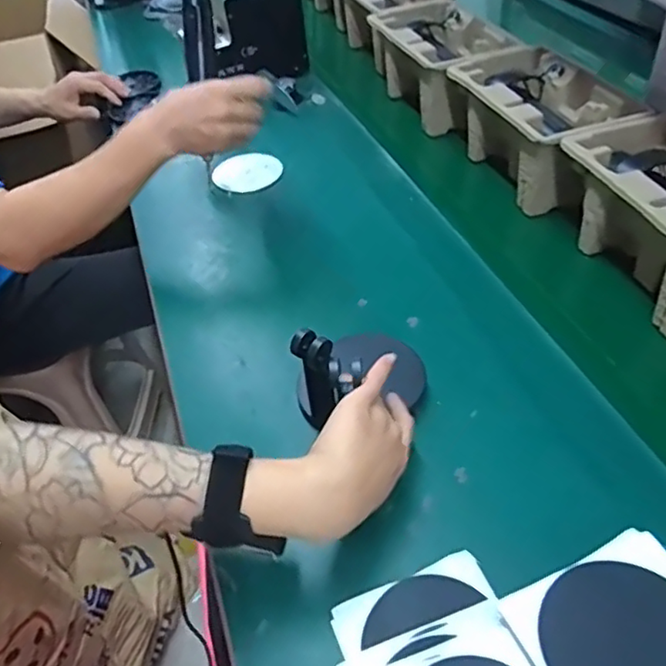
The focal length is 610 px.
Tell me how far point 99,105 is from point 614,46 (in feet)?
3.164

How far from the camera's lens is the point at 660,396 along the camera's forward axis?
1.912 ft

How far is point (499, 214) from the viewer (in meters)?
0.786

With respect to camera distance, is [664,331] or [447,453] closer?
[447,453]

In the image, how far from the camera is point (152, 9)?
132.8 centimetres

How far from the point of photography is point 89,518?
346 mm

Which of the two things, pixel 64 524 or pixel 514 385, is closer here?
pixel 64 524

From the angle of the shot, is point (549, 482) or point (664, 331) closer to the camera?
point (549, 482)

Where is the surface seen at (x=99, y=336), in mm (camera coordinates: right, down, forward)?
(-412, 6, 1063)

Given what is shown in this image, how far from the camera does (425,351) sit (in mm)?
580

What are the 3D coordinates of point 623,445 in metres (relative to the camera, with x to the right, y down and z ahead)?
(0.225, 0.087, 0.474)

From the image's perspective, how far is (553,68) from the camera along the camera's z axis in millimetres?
760

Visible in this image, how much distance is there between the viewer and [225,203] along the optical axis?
78.5 centimetres

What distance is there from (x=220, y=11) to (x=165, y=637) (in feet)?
3.430

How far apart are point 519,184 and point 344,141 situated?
0.269 meters

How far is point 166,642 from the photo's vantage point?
1076mm

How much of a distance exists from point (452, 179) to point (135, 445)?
25.28 inches

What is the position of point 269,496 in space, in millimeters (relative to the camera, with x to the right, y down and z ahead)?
(-38, 97, 361)

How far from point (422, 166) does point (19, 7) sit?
3.557 ft

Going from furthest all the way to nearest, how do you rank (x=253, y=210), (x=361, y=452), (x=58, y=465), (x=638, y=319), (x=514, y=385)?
(x=253, y=210) → (x=638, y=319) → (x=514, y=385) → (x=361, y=452) → (x=58, y=465)

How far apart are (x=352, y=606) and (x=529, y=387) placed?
0.782ft

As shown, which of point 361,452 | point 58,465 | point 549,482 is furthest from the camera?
point 549,482

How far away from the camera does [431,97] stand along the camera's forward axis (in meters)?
0.842
